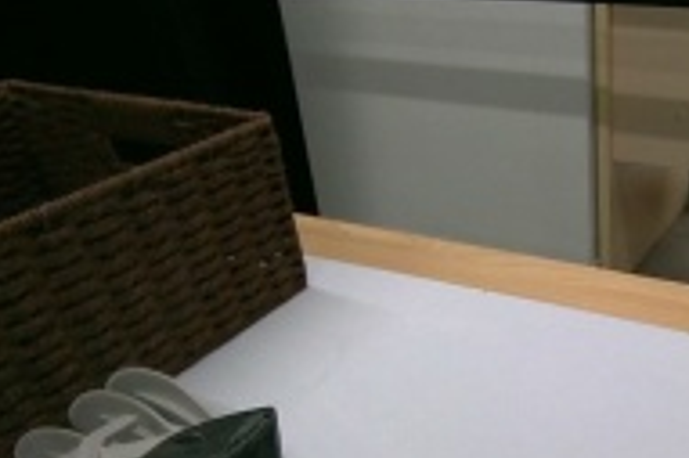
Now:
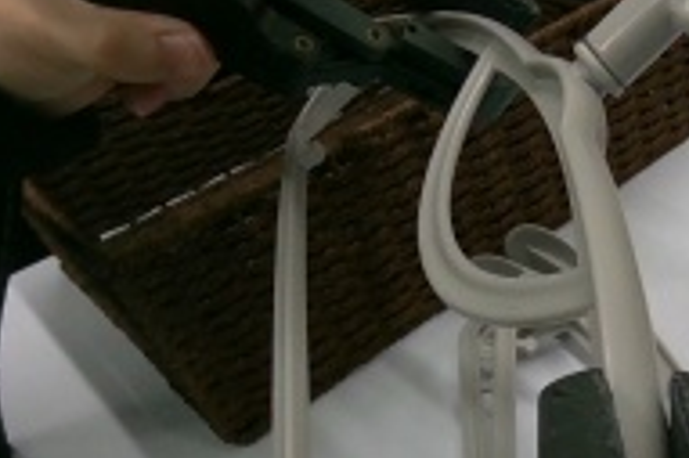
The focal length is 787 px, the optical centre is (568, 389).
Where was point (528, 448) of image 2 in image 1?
out of view
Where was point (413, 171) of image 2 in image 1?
out of view
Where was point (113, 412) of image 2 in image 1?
out of view
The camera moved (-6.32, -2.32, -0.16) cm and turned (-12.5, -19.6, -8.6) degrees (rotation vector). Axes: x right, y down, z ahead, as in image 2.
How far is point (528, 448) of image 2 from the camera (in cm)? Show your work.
In image 1: out of view, so can't triangulate
Depth: about 36.7 cm
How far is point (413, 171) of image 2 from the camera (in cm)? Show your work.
In image 1: out of view, so can't triangulate
Depth: about 38.9 cm
